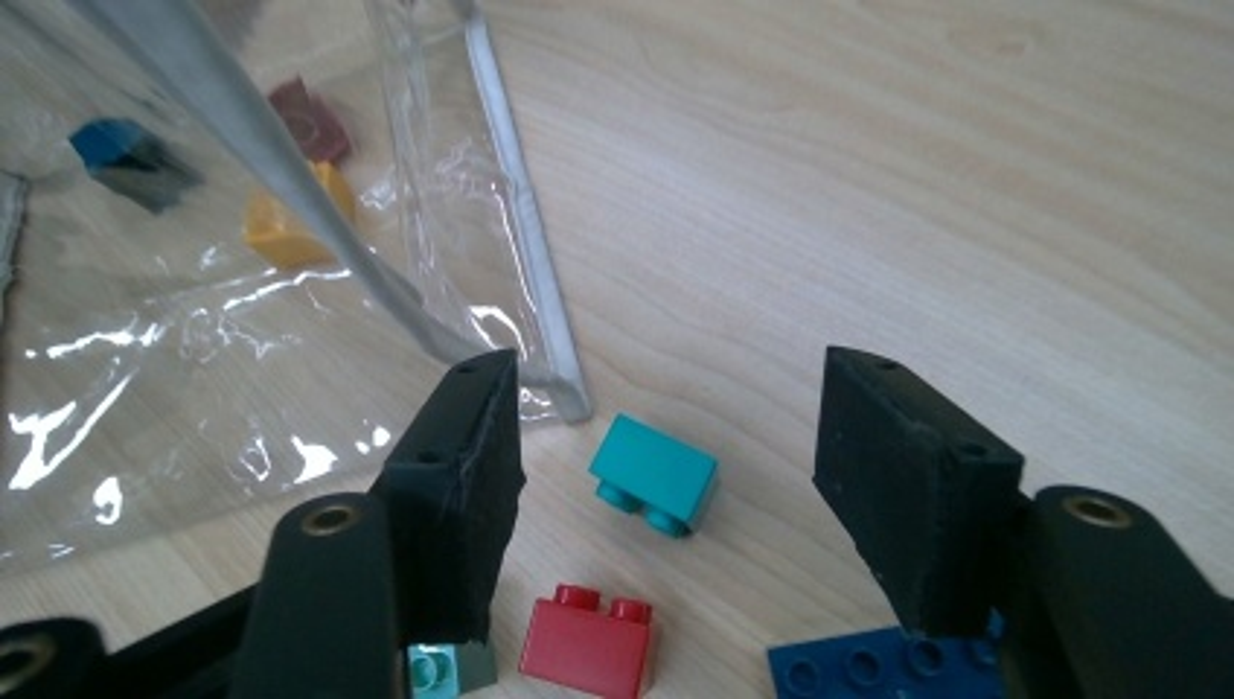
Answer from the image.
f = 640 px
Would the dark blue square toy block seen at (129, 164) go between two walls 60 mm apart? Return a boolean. True
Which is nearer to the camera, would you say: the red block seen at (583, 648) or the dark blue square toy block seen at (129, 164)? red block
